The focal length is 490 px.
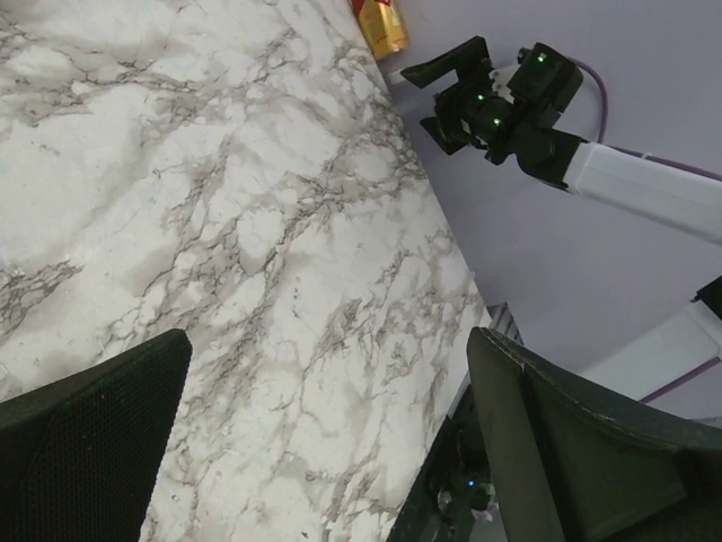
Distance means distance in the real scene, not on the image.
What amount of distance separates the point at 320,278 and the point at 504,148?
0.933 ft

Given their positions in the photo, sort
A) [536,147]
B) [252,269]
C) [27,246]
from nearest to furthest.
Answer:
[27,246], [252,269], [536,147]

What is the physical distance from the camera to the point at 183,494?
34.2 cm

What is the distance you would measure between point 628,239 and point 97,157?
70.3cm

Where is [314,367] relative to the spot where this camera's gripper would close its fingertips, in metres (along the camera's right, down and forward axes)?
(-0.036, 0.074, 0.328)

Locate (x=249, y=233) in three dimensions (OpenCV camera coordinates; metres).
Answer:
(-0.104, -0.035, 0.455)

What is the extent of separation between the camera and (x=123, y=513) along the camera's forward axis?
0.343 feet

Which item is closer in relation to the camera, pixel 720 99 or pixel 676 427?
pixel 676 427

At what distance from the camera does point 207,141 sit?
44.0 centimetres

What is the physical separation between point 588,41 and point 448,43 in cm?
19.0

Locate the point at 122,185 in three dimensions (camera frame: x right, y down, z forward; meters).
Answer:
(-0.180, -0.064, 0.364)

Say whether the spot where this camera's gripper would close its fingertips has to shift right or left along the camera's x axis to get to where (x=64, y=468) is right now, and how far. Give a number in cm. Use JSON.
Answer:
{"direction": "left", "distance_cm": 4.1}

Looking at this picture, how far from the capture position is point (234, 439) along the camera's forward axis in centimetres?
38.5

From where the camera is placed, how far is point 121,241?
1.154 ft

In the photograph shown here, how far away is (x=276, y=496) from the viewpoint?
1.329 feet

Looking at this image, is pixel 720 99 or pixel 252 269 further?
pixel 720 99

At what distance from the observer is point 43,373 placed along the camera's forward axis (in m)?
0.29

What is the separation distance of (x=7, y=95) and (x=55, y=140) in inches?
1.46

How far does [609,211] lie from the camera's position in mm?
725

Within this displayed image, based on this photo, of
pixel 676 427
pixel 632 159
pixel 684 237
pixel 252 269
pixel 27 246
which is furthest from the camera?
pixel 684 237

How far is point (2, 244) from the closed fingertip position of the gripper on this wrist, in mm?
255

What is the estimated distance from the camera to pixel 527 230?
0.79m

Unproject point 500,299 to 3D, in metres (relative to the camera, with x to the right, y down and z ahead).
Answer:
(0.248, 0.051, 0.875)

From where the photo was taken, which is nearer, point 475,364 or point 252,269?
point 475,364

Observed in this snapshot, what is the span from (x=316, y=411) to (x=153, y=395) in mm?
360

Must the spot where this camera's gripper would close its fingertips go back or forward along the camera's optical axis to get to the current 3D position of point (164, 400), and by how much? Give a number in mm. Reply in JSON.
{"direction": "back", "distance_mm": 21}

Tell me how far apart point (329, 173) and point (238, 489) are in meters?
0.35
